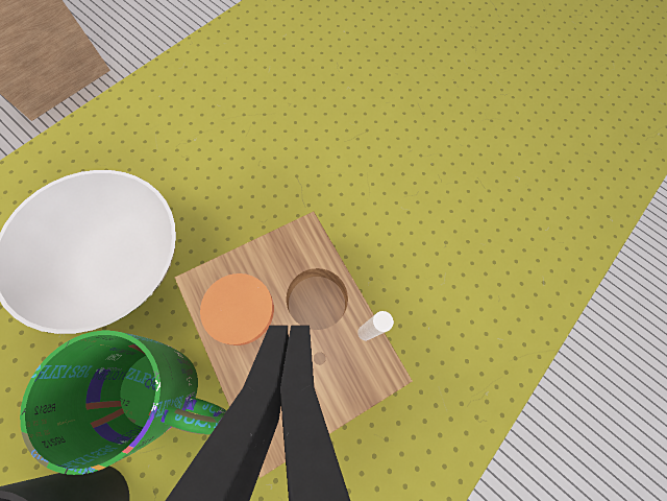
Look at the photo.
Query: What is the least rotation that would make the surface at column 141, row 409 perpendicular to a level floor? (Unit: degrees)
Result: 90
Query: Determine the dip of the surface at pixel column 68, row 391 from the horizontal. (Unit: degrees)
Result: 87
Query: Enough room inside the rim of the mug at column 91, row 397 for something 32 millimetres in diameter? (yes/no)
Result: Yes
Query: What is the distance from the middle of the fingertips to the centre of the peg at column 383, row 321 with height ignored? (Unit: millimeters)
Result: 46
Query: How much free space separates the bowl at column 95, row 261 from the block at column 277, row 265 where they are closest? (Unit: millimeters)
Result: 17
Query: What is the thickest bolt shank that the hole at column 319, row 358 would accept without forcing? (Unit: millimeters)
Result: 9
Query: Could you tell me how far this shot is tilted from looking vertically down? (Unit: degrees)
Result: 19
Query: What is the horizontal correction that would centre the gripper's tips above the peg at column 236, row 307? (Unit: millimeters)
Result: 55
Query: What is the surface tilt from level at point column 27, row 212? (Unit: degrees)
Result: 68
